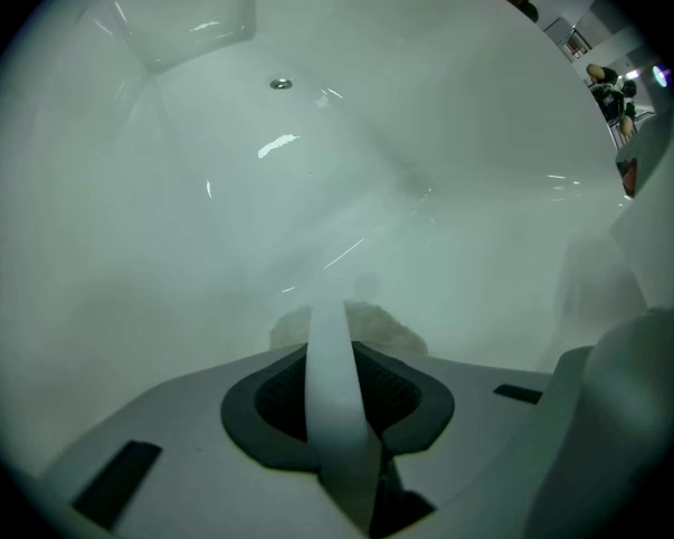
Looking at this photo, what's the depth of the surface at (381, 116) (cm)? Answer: Roughly 32.7 centimeters from the viewpoint.
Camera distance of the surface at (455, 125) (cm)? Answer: The surface at (455, 125) sits about 25.0 centimeters away.
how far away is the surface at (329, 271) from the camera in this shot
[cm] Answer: The camera is 29.4 centimeters from the surface at (329, 271).
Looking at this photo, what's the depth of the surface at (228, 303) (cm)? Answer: 24.4 centimeters.
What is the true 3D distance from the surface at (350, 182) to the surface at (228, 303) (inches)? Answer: Just about 12.8 inches.
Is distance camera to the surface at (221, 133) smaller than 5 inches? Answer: no
